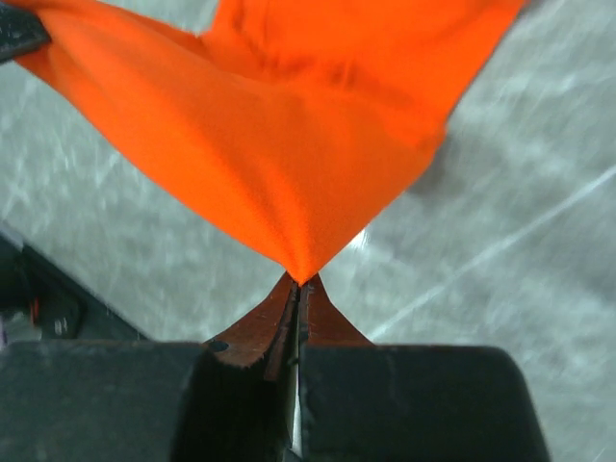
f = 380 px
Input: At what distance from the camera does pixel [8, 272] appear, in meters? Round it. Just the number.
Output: 0.42
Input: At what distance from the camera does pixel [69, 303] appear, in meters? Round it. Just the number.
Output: 0.42
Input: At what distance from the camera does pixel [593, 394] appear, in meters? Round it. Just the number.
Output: 0.25
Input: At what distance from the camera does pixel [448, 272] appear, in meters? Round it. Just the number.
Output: 0.27
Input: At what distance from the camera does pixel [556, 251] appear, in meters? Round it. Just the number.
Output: 0.24
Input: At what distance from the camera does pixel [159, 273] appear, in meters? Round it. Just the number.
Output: 0.37
